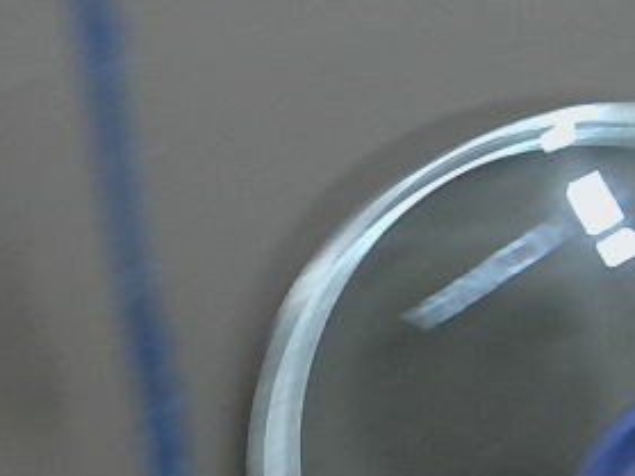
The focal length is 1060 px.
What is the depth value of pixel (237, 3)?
260 mm
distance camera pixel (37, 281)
253 mm
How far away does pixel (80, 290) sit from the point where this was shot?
255 mm
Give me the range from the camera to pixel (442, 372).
269 mm
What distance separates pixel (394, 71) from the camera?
267 mm
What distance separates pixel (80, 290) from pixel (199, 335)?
31 mm
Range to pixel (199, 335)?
260 mm
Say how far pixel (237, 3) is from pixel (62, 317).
88 mm
